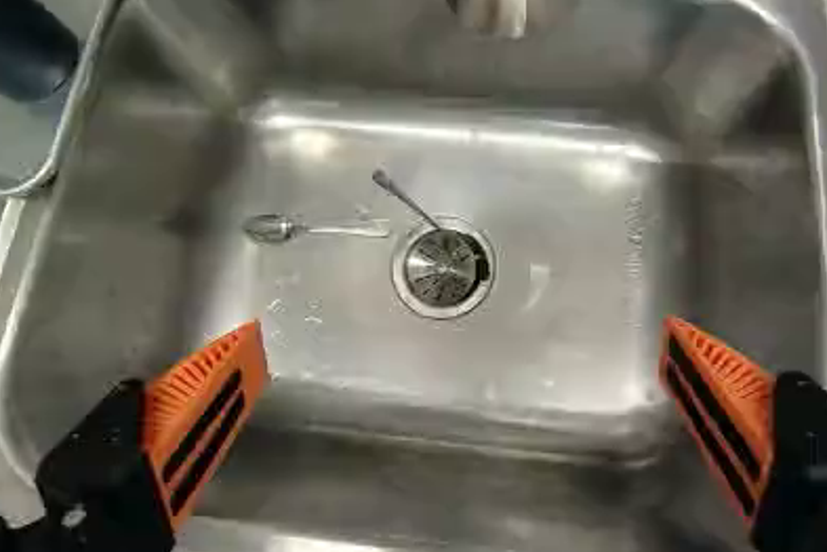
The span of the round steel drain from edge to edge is 0.105 m.
